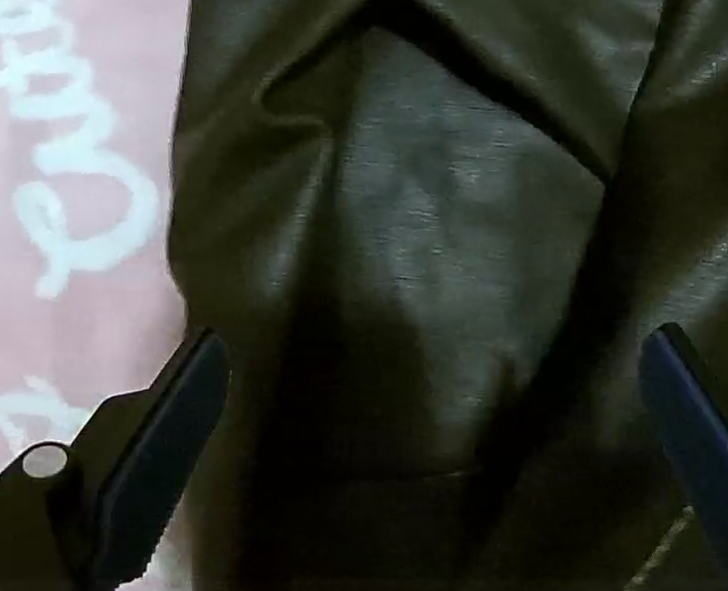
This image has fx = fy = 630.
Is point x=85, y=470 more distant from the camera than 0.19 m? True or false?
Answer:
False.
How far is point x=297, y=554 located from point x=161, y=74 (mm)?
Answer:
Around 189 mm.
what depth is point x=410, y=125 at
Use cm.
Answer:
Around 21.1 cm.
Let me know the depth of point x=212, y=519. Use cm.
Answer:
Around 21.7 cm.
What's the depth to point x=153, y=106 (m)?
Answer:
Around 0.236 m.
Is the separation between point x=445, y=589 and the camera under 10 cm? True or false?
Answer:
False.
